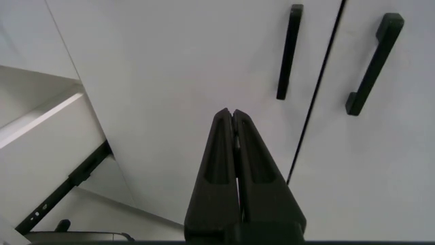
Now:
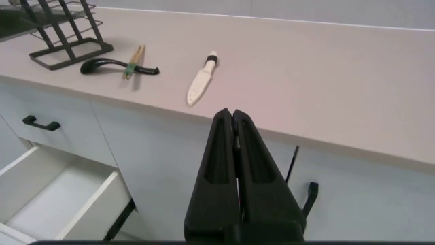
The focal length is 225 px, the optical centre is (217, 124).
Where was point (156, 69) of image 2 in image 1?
out of view
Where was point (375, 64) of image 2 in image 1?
out of view
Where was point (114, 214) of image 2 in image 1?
[79, 155]
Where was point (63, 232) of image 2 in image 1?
out of view
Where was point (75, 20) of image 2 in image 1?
out of view
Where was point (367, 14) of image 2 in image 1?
out of view
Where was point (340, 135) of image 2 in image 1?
out of view
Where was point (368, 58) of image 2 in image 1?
out of view
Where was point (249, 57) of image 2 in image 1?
out of view
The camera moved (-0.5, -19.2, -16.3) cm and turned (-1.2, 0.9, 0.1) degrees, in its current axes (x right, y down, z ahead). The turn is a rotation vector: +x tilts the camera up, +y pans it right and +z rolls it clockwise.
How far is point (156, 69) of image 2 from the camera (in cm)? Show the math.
Same point in image 1: out of view, so can't triangulate
Depth by eye ≈ 43.8 cm
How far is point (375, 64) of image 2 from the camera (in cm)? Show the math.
Same point in image 1: out of view, so can't triangulate
Depth by eye ≈ 47.1 cm
